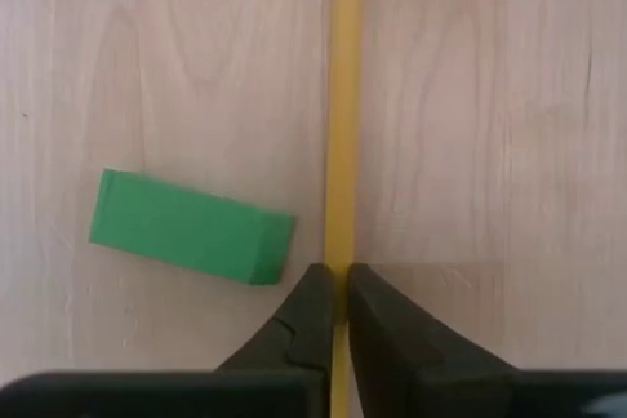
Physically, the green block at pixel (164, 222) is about 4.7 cm in length.
